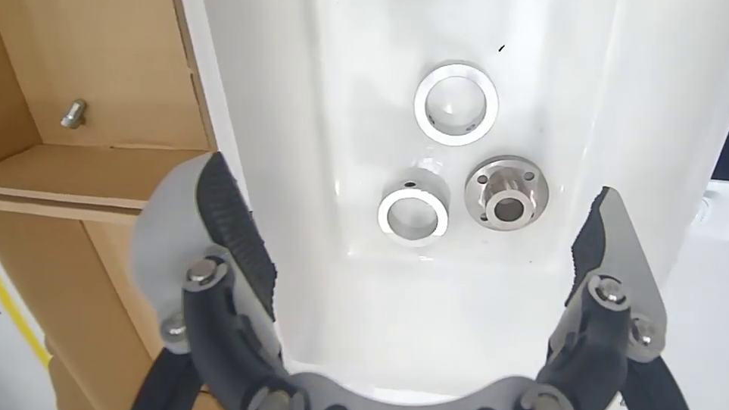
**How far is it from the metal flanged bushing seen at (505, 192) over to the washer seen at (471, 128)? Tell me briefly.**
Somewhere around 4.5 cm.

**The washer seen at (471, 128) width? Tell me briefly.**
Best guess: 4.9 cm.

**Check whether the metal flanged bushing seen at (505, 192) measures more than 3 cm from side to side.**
yes

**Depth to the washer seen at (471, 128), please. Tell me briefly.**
The camera is 22.3 cm from the washer seen at (471, 128).

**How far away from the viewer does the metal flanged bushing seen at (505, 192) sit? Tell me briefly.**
About 22.5 cm from the camera.

